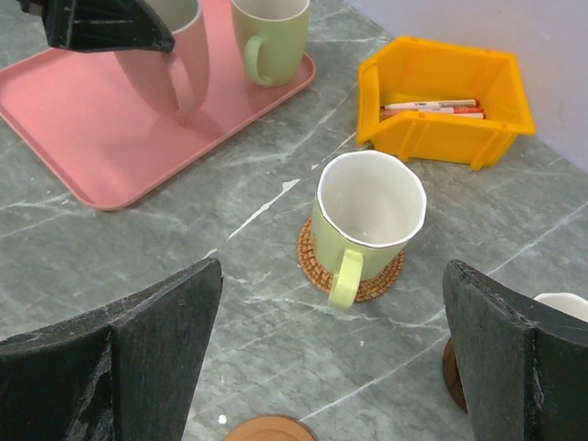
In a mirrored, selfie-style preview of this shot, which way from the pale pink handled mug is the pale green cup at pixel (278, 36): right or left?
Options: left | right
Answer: left
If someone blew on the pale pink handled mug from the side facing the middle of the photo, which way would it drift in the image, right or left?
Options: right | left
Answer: left
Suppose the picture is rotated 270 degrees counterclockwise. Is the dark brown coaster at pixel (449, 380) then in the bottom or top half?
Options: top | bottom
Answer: bottom
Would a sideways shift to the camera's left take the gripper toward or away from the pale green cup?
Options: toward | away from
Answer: toward
